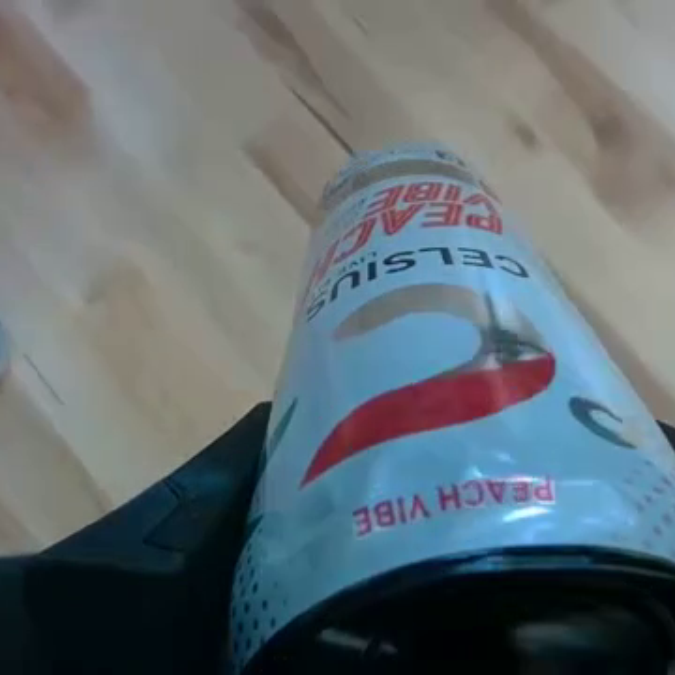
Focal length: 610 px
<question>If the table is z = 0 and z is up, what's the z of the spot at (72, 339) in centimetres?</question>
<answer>0.0 cm.</answer>
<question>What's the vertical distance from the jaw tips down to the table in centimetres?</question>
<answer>22.0 cm.</answer>
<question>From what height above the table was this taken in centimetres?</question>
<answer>33.1 cm.</answer>
